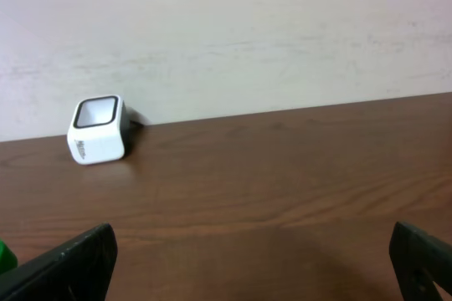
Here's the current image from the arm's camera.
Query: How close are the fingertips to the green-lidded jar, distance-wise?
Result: 27.4 centimetres in a straight line.
